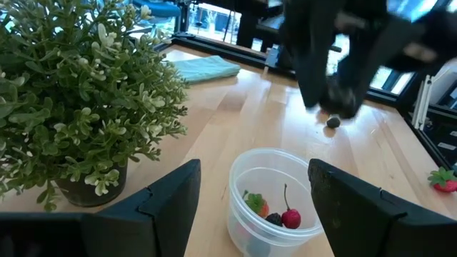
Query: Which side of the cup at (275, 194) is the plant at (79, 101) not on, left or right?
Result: Right
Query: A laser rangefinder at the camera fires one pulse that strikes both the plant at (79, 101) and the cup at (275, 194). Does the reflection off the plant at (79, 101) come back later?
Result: No
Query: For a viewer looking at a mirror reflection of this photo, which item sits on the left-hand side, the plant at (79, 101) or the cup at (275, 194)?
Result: The cup
